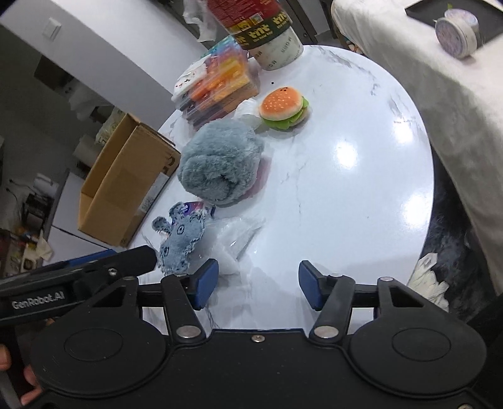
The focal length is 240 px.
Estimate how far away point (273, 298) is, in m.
0.190
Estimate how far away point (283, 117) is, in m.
0.240
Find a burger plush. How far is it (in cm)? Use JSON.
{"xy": [283, 108], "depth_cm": 23.7}
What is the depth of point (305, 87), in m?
0.279
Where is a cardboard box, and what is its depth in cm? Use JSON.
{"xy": [137, 161], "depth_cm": 31.3}
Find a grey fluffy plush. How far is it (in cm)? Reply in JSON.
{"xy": [219, 164], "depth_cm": 20.7}
